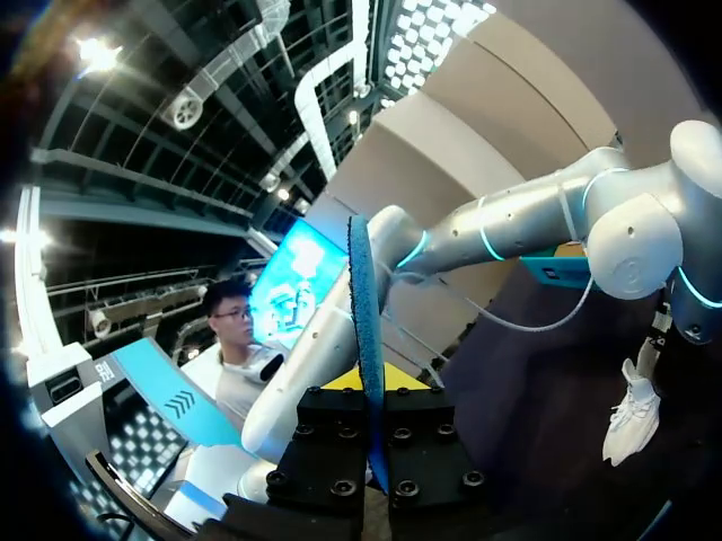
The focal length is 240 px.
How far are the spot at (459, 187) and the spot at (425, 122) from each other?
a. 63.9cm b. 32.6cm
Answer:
a. 63.9cm
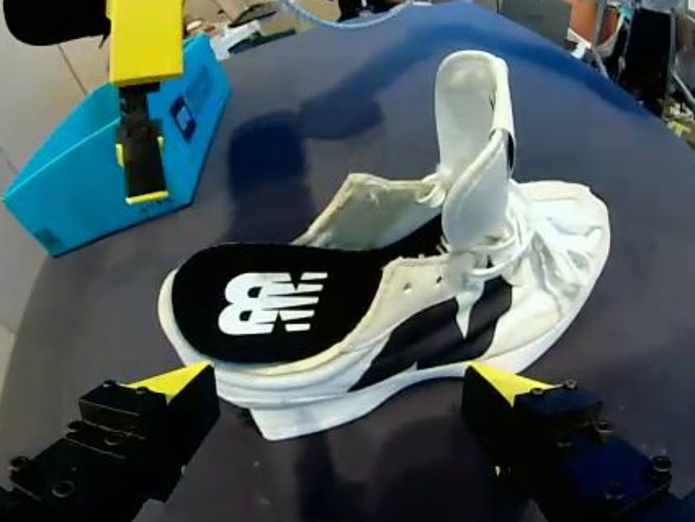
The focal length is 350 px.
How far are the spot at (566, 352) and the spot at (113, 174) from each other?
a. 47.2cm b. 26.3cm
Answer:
a. 47.2cm
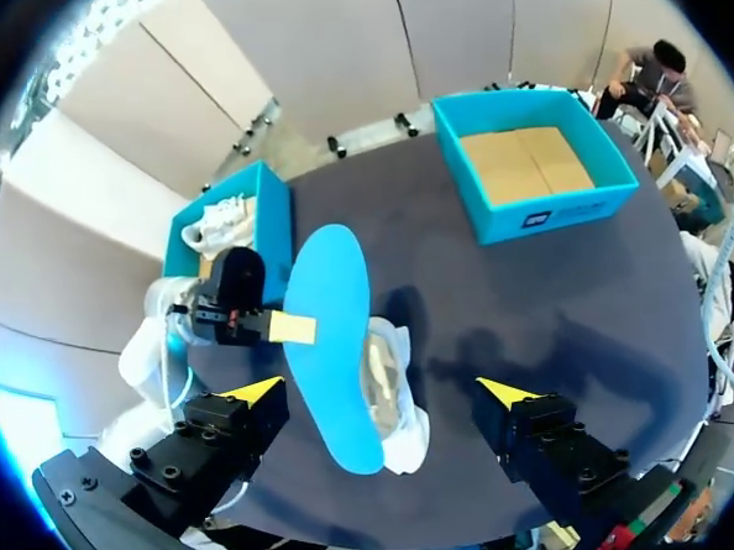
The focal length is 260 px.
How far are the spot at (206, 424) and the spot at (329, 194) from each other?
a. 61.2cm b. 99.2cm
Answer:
a. 61.2cm
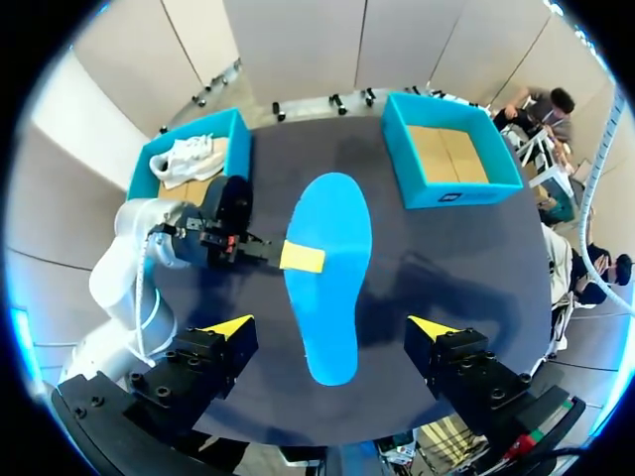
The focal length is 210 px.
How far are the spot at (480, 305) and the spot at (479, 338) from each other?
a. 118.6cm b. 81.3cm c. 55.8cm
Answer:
c. 55.8cm
